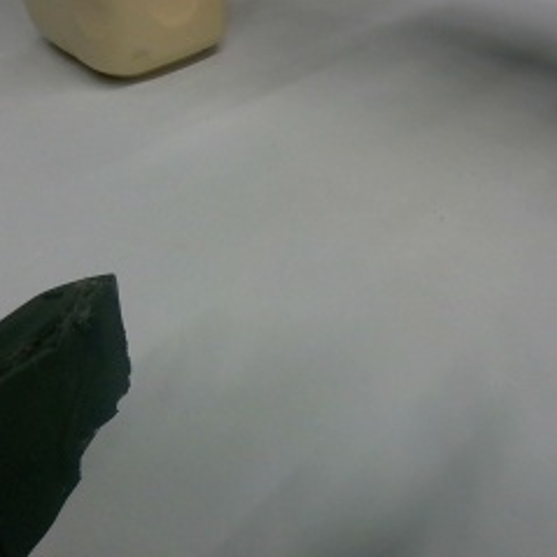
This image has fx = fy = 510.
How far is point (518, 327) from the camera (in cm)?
18.2
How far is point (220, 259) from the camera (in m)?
0.187
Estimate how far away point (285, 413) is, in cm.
15.1
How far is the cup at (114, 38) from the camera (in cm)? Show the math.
Real span: about 8.8 cm
Edge pixels: (45, 38), (222, 38)
Span in the image = 222 - 45 = 177 px
Depth = focal length * real span / span in the image = 510 * 8.8 / 177 = 25.4 cm
